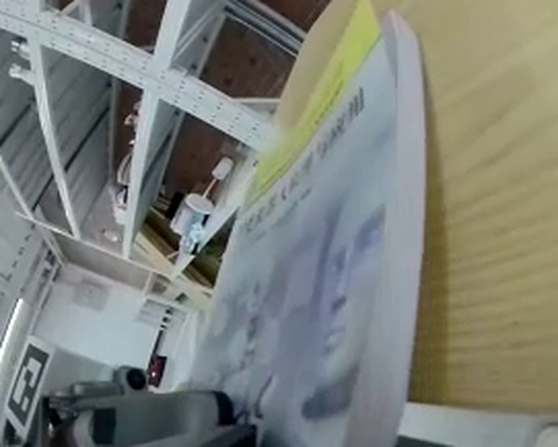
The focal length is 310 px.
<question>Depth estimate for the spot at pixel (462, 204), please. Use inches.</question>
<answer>3.4 in.</answer>
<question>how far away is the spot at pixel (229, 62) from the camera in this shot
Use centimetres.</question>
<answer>147.3 cm.</answer>
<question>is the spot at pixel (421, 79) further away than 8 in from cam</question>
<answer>No.</answer>
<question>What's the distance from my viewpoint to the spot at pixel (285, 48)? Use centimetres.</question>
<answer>124.5 cm.</answer>
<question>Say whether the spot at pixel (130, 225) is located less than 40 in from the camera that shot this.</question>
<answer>No.</answer>
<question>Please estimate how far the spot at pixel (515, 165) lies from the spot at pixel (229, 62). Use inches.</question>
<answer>64.1 in.</answer>
